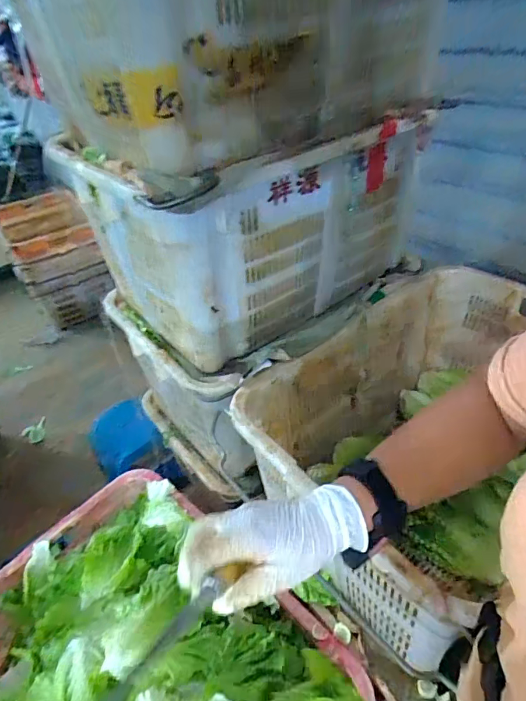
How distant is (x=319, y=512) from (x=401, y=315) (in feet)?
2.245

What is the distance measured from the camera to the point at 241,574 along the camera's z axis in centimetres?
32.5

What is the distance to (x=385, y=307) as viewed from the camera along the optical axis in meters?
0.898

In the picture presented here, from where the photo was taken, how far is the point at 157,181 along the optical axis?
1.628 ft

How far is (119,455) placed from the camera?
1.410m

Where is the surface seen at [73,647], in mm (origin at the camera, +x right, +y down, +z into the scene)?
(-285, 445, 625)

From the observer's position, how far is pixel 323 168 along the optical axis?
642 mm

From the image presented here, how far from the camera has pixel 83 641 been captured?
629 mm

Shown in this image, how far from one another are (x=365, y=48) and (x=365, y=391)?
0.649 m

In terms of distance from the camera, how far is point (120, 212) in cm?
61.3

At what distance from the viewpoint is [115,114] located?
51.2cm

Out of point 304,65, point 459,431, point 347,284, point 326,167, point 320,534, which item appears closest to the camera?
point 320,534

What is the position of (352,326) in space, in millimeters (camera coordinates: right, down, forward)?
(179, -47, 834)

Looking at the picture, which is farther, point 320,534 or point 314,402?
point 314,402

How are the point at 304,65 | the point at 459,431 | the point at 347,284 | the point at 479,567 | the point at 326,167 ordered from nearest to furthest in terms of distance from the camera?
the point at 459,431 → the point at 304,65 → the point at 326,167 → the point at 479,567 → the point at 347,284

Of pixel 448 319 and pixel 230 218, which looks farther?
pixel 448 319

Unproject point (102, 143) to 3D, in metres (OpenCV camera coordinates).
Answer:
(-0.228, -0.295, 0.593)

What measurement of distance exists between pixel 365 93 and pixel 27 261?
181.1 centimetres

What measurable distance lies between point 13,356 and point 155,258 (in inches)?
77.85

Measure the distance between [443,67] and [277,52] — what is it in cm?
50.5

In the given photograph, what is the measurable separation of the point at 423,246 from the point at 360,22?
0.824 metres

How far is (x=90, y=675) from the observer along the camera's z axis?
1.993 ft

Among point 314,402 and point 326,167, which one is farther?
point 314,402
